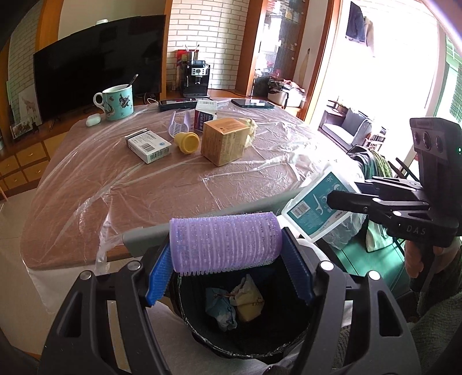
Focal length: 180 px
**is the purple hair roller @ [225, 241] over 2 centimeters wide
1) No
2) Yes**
2)

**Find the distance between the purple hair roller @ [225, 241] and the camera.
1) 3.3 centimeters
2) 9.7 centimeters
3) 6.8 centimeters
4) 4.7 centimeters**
2)

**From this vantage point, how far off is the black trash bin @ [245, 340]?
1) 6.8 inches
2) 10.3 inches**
2)

